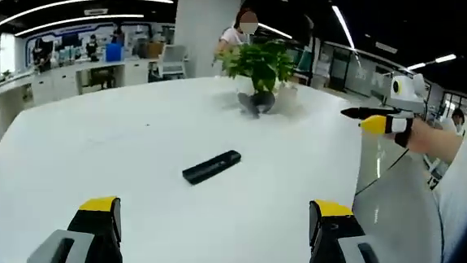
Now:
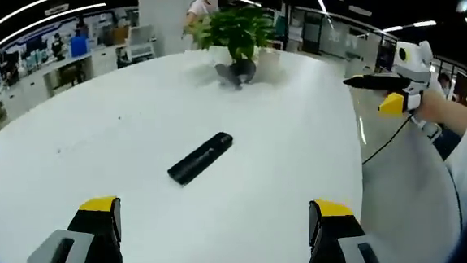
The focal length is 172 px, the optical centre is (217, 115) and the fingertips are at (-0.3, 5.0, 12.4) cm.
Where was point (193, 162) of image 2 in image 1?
[205, 168]
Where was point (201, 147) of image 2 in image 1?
[213, 158]
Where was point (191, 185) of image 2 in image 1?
[201, 186]
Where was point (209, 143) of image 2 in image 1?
[220, 157]
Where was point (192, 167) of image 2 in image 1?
[204, 172]
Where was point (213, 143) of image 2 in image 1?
[224, 157]
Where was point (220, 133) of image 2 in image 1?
[231, 151]
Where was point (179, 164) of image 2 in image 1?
[193, 168]
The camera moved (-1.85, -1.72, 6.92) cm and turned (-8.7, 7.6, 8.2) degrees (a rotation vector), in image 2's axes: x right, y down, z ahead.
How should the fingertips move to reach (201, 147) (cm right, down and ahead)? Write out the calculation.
Same point in image 1: (213, 158)
Lens distortion: too large to triangulate
Depth ~ 32.8 cm
Right of the camera ~ -3.2 cm
Down from the camera ~ 6.2 cm
From the fingertips = (right, down, depth) - fingertips = (-3.2, 6.2, 32.8) - (-0.3, 5.0, 12.4) = (-2.9, 1.2, 20.4) cm
Between the fingers? no
